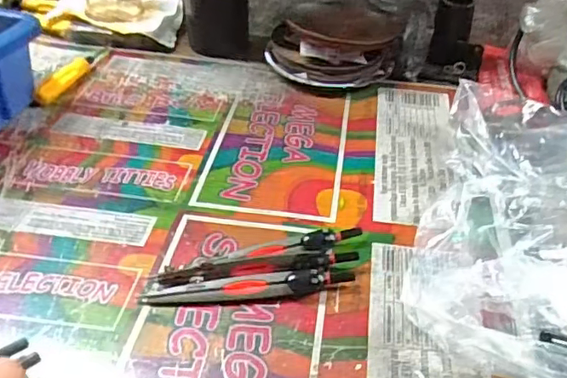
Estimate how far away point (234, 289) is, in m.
0.340
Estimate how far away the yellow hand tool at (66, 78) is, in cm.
52.5
